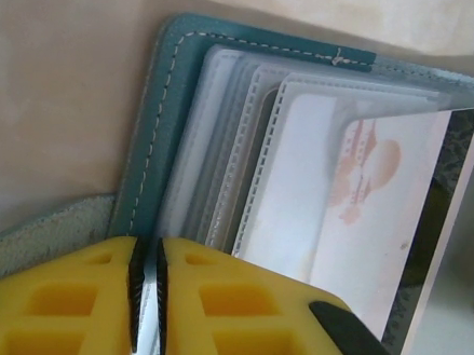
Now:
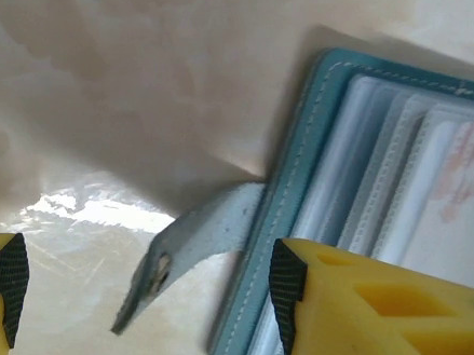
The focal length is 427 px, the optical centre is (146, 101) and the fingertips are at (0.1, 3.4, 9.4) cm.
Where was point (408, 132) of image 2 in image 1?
[281, 118]
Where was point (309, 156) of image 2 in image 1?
[161, 158]
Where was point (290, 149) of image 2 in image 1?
[138, 149]
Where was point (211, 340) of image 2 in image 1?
out of view
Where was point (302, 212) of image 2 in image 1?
[159, 224]
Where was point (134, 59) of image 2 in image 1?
out of view
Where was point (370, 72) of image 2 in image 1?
[231, 43]
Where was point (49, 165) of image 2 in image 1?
out of view
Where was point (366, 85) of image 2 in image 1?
[226, 61]
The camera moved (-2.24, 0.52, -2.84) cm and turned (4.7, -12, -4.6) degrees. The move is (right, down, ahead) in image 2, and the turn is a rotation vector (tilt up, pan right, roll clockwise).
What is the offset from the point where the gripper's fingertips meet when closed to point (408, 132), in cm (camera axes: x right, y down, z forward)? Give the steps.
In image 1: (281, 118)
Lens distortion: small
With the camera's turn undone = (281, 118) rotated by (-4.7, 12, 4.6) degrees = (386, 173)
Disparity in y = 173 − 132 = 41 px
Pixels from centre = 173 − 101 = 72 px
Depth = (focal length × move down − pixels from centre × move ahead) / disparity = (427 × 0.52 − 72 × (-2.84)) / 41 = (222.04 − (-204.48)) / 41 = 426.52 / 41 = 10.4 cm
Right of the camera = (x − centre x) × depth / focal length = (408 − 146) × 10.4 / 427 = 6.4 cm
Down from the camera = (y − centre y) × depth / focal length = (132 − 101) × 10.4 / 427 = 0.8 cm
Offset = (right, down, depth) − fingertips = (6.4, 0.8, 10.4) − (0.1, 3.4, 9.4) = (6.3, -2.6, 1.0) cm
Would closing now pinch that exact spot? no
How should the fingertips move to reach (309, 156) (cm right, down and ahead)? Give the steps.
In image 1: (161, 158)
Lens distortion: small
With the camera's turn undone = (161, 158) rotated by (-4.7, 12, 4.6) degrees = (247, 201)
Disparity in x = 247 − 309 = -62 px
Pixels from centre = 247 − 146 = 101 px
Depth = (focal length × move right − pixels from centre × move ahead) / disparity = (427 × (-2.24) − 101 × (-2.84)) / (-62) = (-956.48 − (-286.84)) / (-62) = -669.64 / (-62) = 10.8 cm
Right of the camera = (x − centre x) × depth / focal length = (309 − 146) × 10.8 / 427 = 4.1 cm
Down from the camera = (y − centre y) × depth / focal length = (156 − 101) × 10.8 / 427 = 1.4 cm
Offset = (right, down, depth) − fingertips = (4.1, 1.4, 10.8) − (0.1, 3.4, 9.4) = (4.0, -2.0, 1.4) cm
Would closing now pinch that exact spot? no
